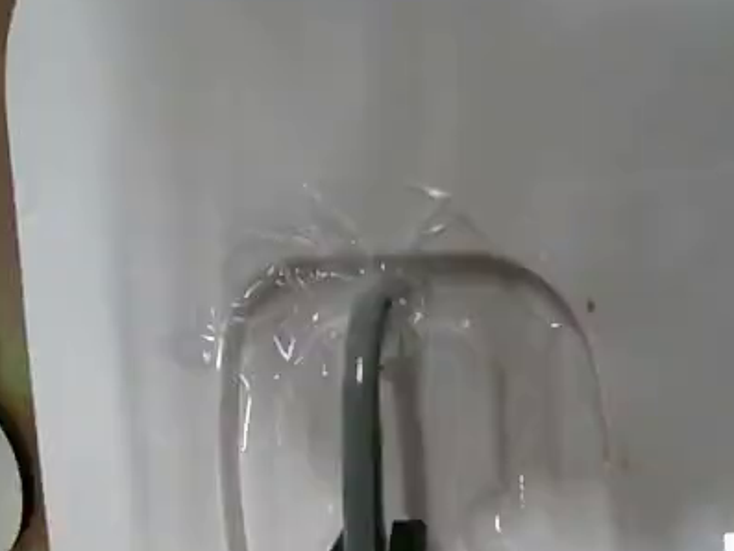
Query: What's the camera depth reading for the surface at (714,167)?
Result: 5.5 inches.
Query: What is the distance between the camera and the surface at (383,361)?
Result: 6.5 inches.
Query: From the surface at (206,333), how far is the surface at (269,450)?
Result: 1.3 inches.
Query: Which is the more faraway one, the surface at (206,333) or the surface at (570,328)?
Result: The surface at (206,333).
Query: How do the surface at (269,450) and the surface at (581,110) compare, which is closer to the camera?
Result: The surface at (581,110).
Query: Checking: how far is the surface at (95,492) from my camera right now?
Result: 7.7 inches.
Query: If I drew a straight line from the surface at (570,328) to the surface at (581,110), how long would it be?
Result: 1.9 inches.
